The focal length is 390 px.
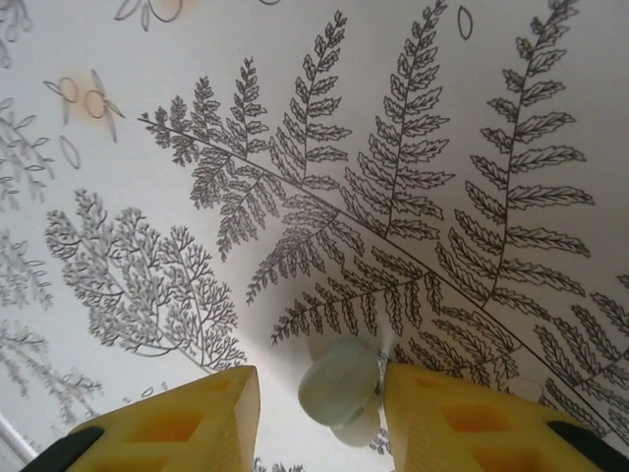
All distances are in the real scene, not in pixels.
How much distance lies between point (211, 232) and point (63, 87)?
55mm

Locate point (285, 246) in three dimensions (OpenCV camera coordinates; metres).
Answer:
(-0.008, 0.003, 0.092)

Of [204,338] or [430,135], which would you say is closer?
[430,135]

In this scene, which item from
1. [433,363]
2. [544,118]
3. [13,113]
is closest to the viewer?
[544,118]

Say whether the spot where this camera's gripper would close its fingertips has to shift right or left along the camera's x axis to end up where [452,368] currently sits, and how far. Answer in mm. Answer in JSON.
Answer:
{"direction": "right", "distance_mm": 29}

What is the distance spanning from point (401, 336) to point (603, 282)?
0.04m

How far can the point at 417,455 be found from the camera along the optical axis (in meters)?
0.07

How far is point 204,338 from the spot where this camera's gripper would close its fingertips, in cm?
3.8

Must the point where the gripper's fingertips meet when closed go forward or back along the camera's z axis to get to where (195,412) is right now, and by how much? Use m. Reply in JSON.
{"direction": "back", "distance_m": 0.023}

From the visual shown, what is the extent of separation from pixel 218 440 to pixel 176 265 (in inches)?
2.18

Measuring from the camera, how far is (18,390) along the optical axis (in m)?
0.15

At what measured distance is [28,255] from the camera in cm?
12.6

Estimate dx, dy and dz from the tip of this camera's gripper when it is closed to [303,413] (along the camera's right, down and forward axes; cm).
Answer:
(-0.5, 1.3, 1.2)

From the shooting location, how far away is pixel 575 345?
76 mm

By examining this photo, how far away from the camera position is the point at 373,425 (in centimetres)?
9.2

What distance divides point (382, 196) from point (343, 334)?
3.6 centimetres

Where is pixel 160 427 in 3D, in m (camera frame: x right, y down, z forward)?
(-0.029, 0.035, 0.070)

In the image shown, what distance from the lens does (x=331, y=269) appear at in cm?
8.9

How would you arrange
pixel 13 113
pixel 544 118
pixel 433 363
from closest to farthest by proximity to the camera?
pixel 544 118, pixel 433 363, pixel 13 113

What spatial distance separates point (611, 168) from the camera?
65mm

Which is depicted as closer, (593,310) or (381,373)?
(593,310)

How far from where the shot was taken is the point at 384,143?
0.252 ft

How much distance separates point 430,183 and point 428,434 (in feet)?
0.15

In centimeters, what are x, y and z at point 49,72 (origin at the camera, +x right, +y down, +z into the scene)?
(-7.0, -4.3, 10.0)

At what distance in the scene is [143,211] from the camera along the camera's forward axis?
103mm

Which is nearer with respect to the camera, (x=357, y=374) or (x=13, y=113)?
(x=357, y=374)
